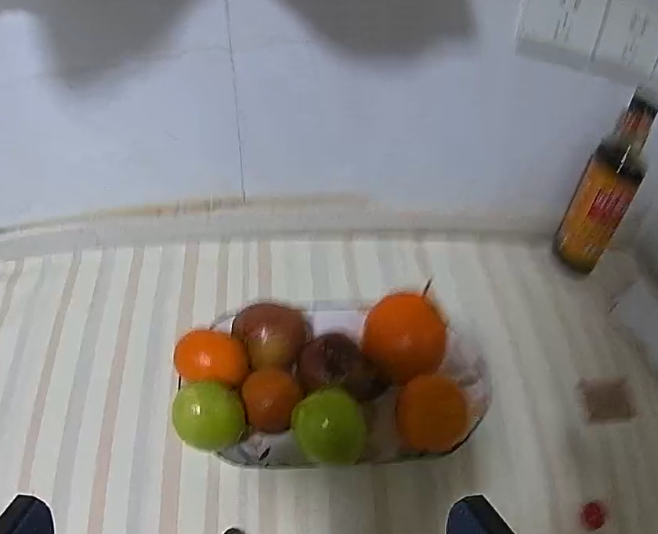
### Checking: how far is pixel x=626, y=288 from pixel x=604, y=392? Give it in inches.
About 7.2 inches.

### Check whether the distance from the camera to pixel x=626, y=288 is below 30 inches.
Yes.

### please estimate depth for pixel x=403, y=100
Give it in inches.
About 17.9 inches.

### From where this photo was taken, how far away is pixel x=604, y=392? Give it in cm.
About 45.6 centimeters.

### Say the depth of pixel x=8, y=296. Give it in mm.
About 475 millimeters.

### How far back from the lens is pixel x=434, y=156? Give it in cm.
About 51.1 centimeters.

